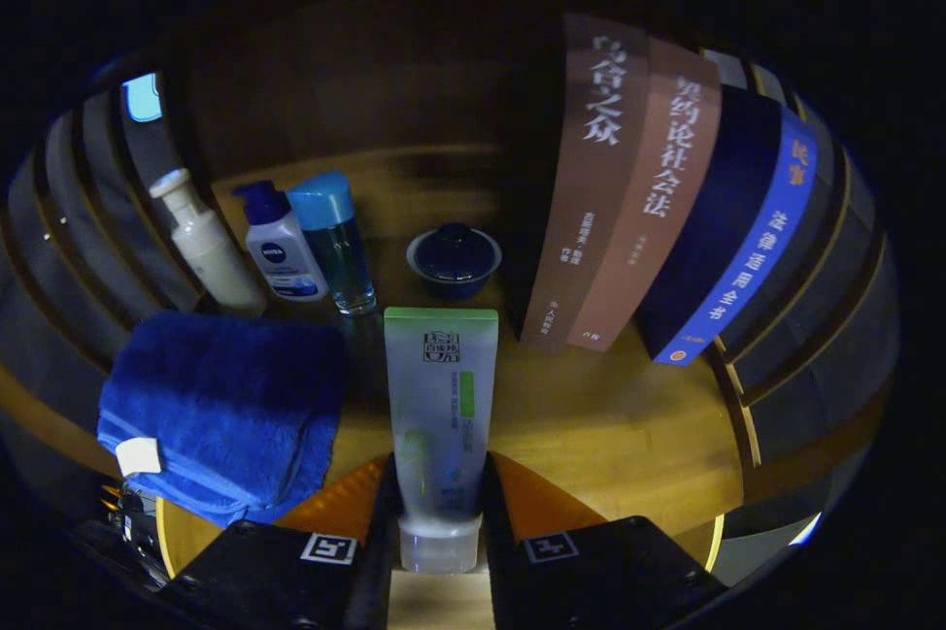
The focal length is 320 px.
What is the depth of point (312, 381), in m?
0.198
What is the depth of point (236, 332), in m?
0.203
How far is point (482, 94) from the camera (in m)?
0.199
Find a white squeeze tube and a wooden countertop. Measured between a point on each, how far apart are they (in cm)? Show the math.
White squeeze tube: pixel (440, 406), depth ≈ 11.0 cm
Wooden countertop: pixel (610, 425), depth ≈ 20.5 cm
Gap in the image plane ≈ 13.6 cm
Depth gap = 20.5 - 11.0 = 9.5 cm
Straight-line distance = √(gap in the image plane² + depth gap²) = √(13.6² + 9.5²) = 16.6 cm
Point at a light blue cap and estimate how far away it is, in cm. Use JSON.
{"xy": [324, 201], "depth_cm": 18.5}
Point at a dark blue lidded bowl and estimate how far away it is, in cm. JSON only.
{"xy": [454, 258], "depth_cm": 25.6}
